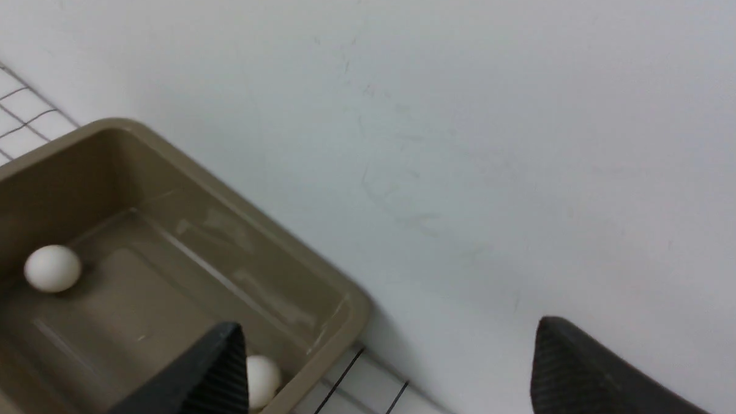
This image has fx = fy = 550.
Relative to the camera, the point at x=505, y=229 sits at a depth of 28 centimeters.
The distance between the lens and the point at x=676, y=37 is 17 centimeters.
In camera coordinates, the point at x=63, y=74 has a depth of 54 centimeters.
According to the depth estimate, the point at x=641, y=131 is 20 centimeters from the camera.
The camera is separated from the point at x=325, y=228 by 41 centimeters.
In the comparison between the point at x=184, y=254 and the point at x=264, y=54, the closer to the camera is the point at x=264, y=54.
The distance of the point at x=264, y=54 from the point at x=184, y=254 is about 27 centimeters.
